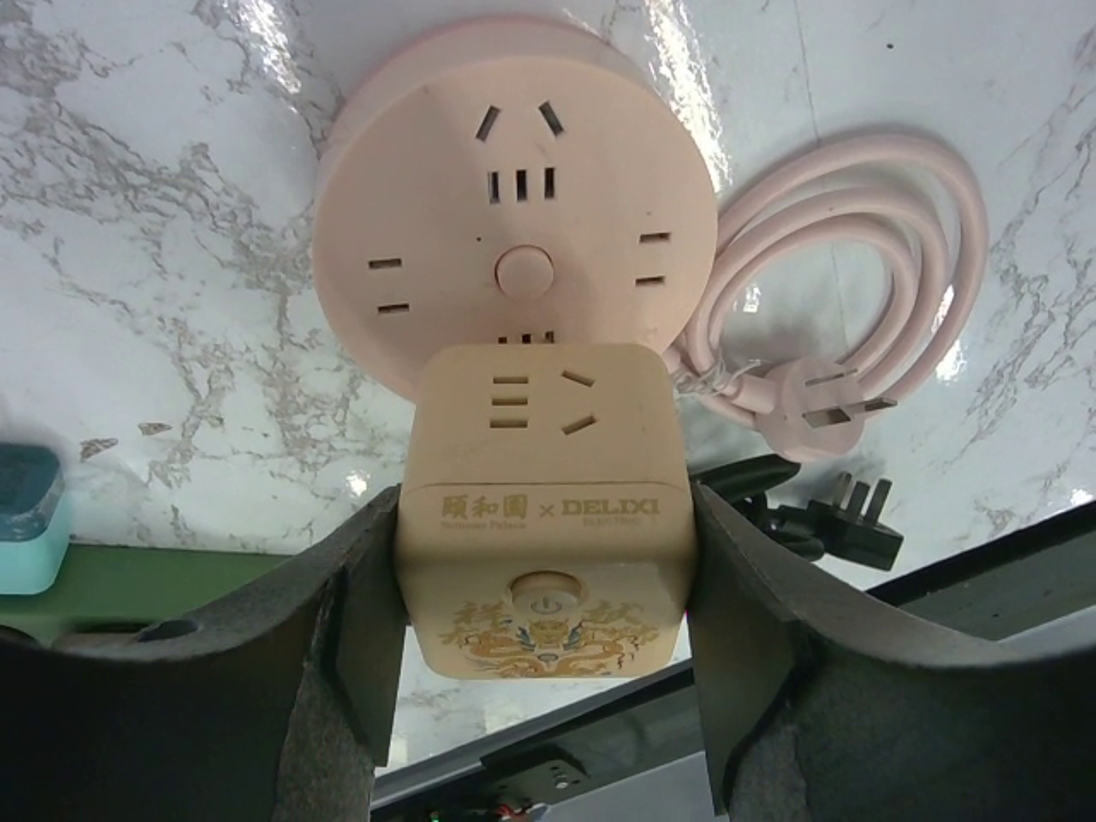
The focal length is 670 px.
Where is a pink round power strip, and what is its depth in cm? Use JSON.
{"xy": [516, 196], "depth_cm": 15.2}
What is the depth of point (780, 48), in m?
0.169
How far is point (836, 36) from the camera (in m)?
0.170
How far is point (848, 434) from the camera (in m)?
0.229
